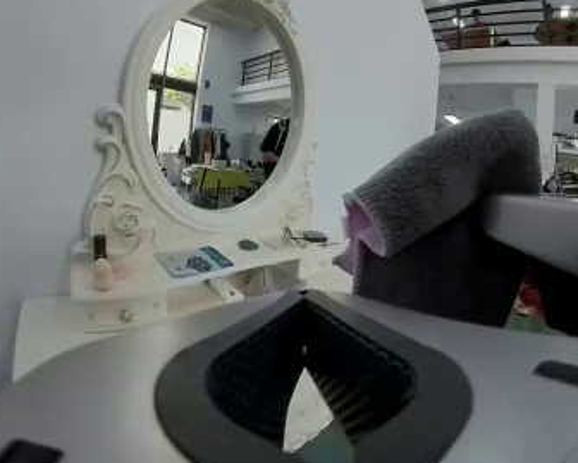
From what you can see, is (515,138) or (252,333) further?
(515,138)

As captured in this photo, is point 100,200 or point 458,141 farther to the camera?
point 100,200

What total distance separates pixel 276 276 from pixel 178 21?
0.670 meters

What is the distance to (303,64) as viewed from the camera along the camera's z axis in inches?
26.31

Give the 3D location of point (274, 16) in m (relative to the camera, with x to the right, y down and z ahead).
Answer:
(-0.048, -0.578, 0.552)

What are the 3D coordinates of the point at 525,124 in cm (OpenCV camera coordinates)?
(13.4, -5.3, 10.5)

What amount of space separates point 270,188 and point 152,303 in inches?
17.35

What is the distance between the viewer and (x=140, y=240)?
21.12 inches

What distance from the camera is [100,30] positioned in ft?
1.114

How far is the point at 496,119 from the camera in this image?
109 mm

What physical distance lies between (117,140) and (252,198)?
381mm

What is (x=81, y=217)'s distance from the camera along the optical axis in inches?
17.98

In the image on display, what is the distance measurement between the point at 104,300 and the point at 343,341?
47.0cm

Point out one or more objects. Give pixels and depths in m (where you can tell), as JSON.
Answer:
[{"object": "cloth", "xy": [442, 188], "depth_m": 0.120}, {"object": "mirror", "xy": [222, 102]}]

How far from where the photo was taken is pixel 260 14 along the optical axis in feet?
1.811

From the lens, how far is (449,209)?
122 millimetres

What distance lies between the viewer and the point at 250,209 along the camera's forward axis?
2.369 ft

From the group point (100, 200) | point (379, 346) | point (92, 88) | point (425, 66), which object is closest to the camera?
point (379, 346)
